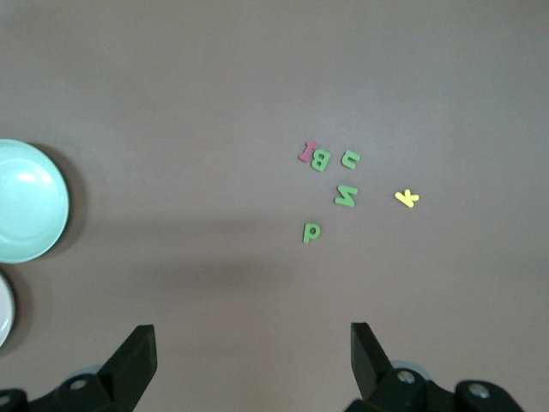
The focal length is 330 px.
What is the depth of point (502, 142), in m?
0.517
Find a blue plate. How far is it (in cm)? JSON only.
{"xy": [33, 188], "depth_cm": 54.6}
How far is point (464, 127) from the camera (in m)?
0.517
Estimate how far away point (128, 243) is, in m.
0.554
